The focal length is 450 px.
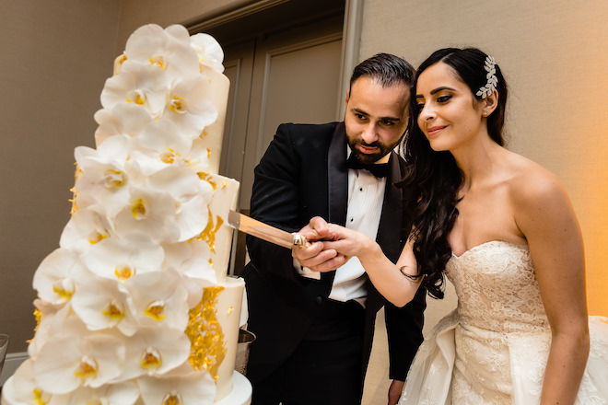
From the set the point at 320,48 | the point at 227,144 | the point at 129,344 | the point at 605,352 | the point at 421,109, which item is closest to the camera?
the point at 129,344

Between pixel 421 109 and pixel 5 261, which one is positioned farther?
pixel 5 261

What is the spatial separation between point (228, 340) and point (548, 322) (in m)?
0.90

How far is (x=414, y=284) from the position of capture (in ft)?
4.75

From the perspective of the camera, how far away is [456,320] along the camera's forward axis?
1.41 m

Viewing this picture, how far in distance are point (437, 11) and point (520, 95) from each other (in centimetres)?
60

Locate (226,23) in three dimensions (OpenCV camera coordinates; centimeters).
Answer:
(-56, -129, 326)

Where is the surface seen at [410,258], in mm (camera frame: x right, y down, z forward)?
(349, 183, 1491)

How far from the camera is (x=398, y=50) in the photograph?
2287 millimetres

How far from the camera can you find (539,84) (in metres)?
1.85

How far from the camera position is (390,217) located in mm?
1596

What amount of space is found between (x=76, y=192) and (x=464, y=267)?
40.4 inches

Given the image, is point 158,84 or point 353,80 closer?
point 158,84

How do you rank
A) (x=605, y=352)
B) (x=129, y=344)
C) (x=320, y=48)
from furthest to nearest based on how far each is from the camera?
(x=320, y=48) → (x=605, y=352) → (x=129, y=344)

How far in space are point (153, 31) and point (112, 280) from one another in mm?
370

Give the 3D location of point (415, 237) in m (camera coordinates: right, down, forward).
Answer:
(0.37, 0.11, 1.49)

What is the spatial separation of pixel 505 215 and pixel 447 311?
35.5 inches

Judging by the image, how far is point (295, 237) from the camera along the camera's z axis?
1.12 meters

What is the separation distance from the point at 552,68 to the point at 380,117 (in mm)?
832

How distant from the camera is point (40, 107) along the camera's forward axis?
3658mm

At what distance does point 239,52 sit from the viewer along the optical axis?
351 cm

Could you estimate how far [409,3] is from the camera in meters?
2.28

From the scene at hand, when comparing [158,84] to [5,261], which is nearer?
[158,84]
